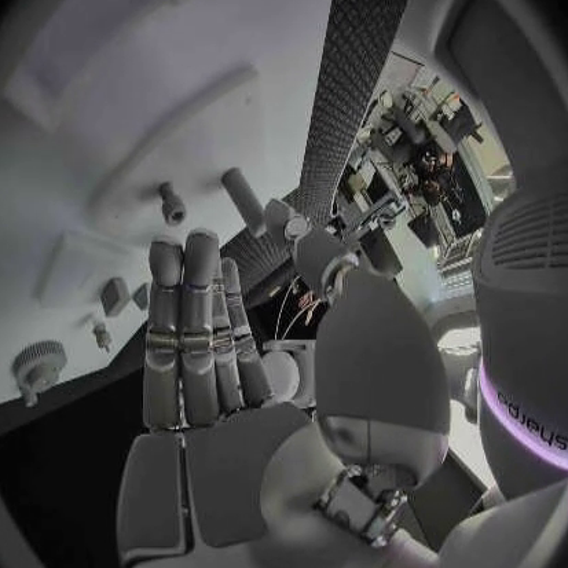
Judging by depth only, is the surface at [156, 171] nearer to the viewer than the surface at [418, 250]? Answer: Yes.
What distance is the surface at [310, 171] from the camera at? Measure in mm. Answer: 230 mm.
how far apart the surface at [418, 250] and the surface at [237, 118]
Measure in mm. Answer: 3577 mm.
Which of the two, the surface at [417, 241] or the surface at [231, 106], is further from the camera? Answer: The surface at [417, 241].
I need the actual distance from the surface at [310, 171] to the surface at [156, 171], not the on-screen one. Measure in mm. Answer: 195 mm.
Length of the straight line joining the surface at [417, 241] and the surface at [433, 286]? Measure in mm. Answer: 886 mm.
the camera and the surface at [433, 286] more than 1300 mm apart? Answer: Yes.
